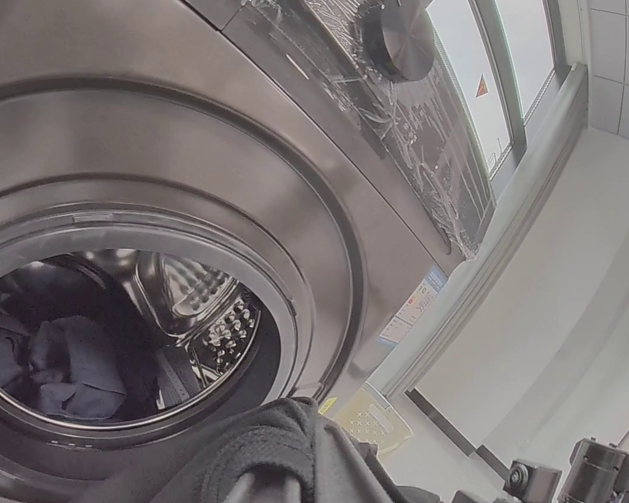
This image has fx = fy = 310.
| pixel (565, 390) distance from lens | 178.2 cm |
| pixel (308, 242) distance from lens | 23.2 cm |
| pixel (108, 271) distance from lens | 41.9 cm |
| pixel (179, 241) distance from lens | 16.8 cm |
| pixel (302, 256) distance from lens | 23.7 cm |
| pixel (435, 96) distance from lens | 22.0 cm |
